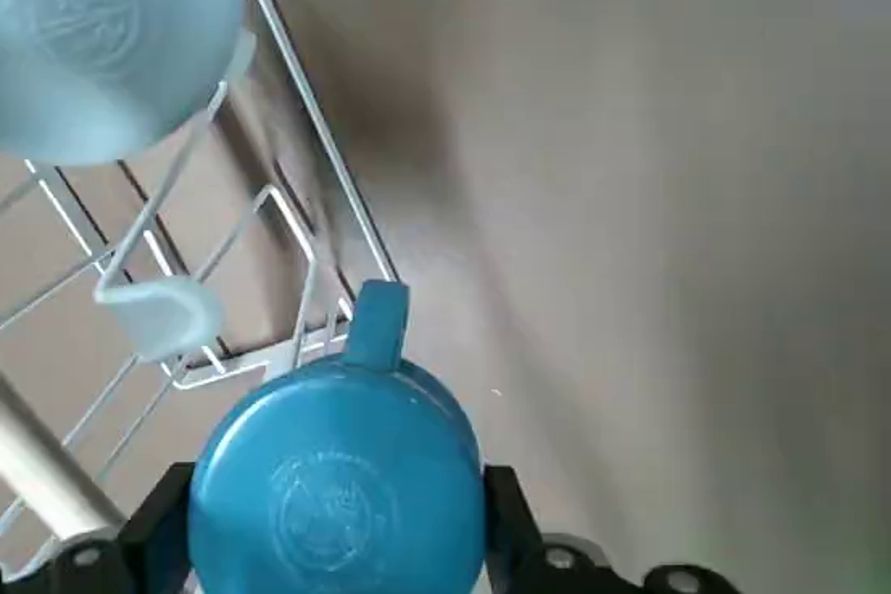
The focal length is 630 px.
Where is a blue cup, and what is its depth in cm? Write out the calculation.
Position in the image: (337, 519)
Edges: (194, 470), (480, 470)
Apparent size = 480 - 194 = 286 px
Physical size: about 5.9 cm
Distance from the camera = focal length * physical size / apparent size = 630 * 5.9 / 286 = 13.0 cm
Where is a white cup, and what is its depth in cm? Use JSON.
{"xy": [70, 8], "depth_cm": 10.7}
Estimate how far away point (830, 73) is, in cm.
25.8
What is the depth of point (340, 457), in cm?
12.3
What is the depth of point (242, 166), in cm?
28.4
